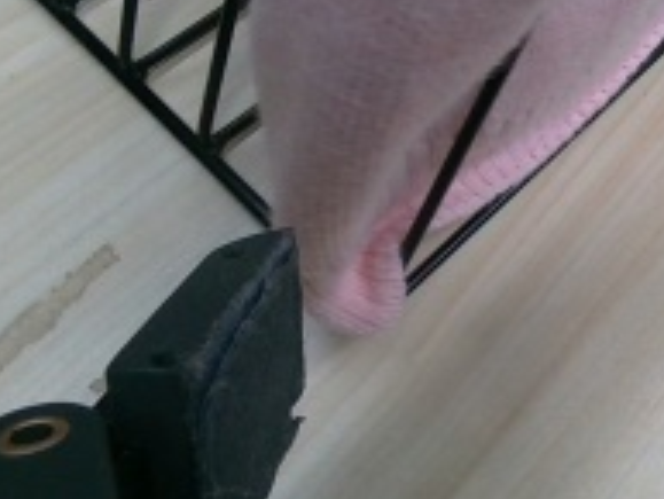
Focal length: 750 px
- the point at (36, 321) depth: 195 millimeters
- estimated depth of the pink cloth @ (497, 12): 86 millimeters
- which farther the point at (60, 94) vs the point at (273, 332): the point at (60, 94)
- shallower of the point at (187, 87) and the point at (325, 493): the point at (325, 493)
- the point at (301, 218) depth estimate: 135 millimeters
